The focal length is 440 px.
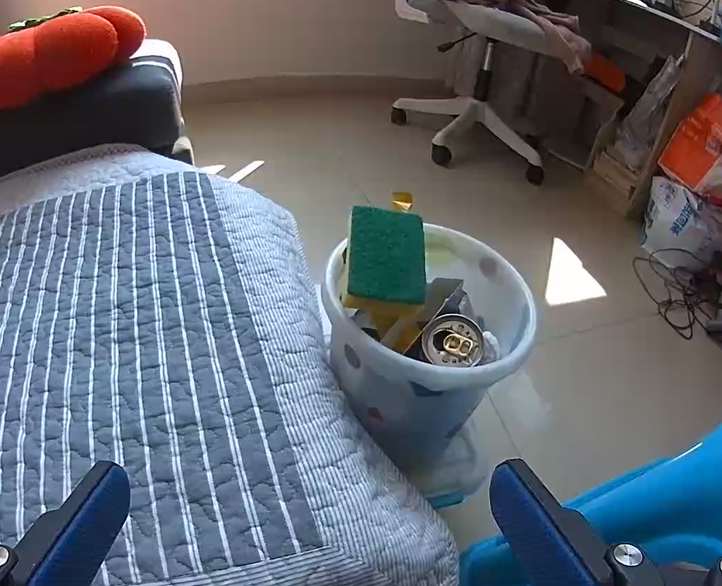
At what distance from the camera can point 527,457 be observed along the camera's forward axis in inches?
23.49

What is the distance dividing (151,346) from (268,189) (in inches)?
30.88

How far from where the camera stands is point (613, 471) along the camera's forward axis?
59.0 centimetres

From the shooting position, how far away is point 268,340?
34.8 centimetres

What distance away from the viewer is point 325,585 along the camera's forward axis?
0.736 feet

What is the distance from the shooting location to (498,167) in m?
1.33

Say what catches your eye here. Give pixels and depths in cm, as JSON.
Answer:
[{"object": "office chair", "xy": [508, 26], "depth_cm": 94.2}, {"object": "white dotted bin", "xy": [421, 388], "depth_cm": 32.1}, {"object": "green-and-yellow sponge", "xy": [386, 253], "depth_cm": 33.1}, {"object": "striped grey quilt", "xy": [83, 367], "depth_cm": 30.6}]

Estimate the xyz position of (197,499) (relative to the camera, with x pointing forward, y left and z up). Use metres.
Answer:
(0.244, 0.105, -0.133)

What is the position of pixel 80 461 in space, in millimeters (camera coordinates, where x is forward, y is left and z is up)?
(246, 199, -118)

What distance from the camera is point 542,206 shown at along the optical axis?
1181 mm

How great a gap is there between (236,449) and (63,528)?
0.720ft

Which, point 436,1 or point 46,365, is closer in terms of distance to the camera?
point 46,365

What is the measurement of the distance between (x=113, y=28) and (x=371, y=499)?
2.392 ft

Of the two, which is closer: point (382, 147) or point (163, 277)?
point (163, 277)

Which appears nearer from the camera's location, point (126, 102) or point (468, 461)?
point (468, 461)

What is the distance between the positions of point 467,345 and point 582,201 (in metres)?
1.20

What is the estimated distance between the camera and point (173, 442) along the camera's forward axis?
0.27 meters

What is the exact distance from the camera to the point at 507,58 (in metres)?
1.44
